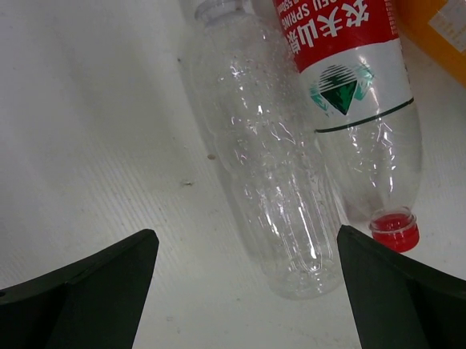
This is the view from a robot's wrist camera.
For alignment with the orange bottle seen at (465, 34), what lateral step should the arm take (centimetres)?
12.2 cm to the right.
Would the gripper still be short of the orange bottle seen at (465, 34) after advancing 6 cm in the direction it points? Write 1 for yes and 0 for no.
1
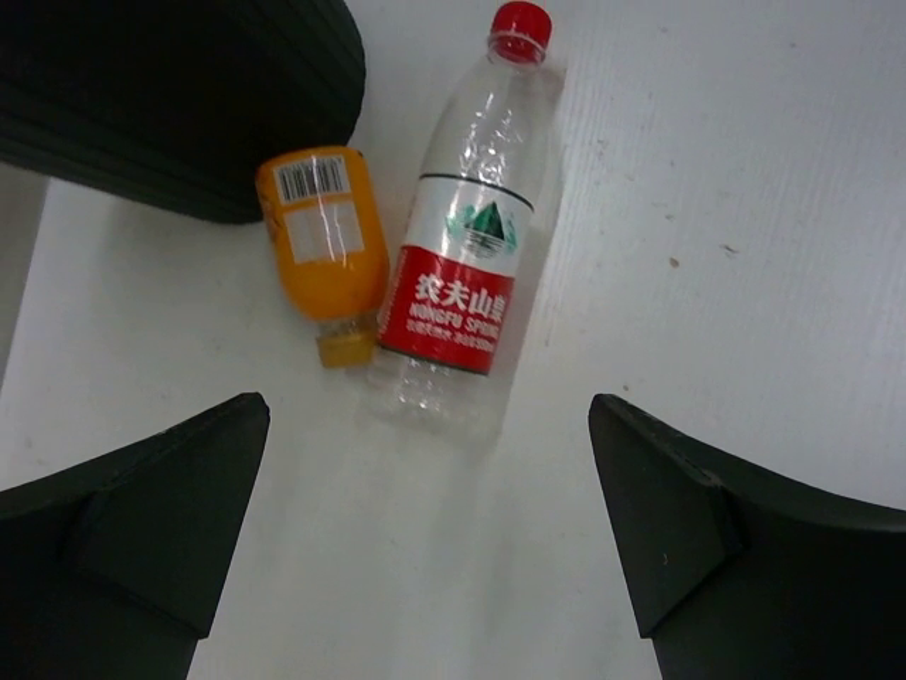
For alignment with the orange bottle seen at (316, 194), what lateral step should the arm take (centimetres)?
6.6 cm to the left.
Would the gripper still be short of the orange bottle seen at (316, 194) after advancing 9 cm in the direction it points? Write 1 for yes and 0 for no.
1
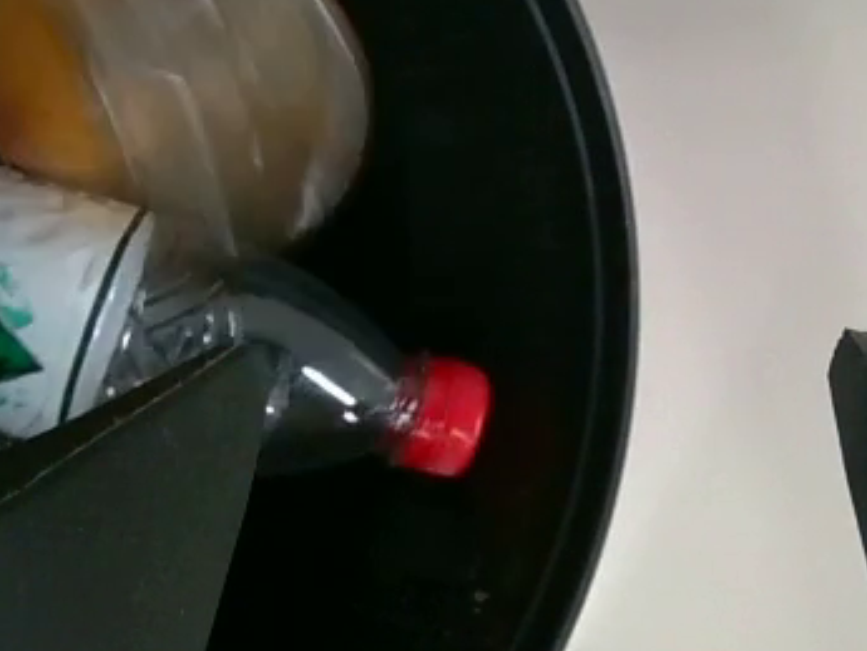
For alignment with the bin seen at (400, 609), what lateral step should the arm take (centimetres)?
4.1 cm to the left.
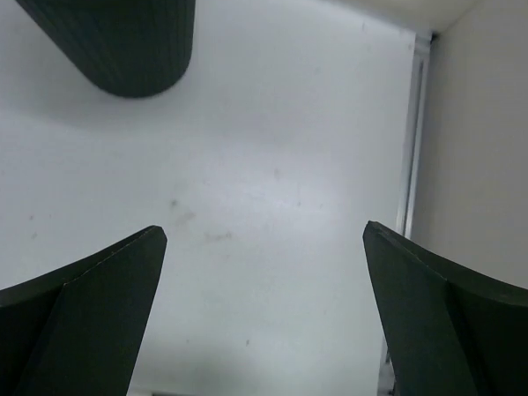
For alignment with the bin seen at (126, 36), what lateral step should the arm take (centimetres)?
15.4 cm to the left.
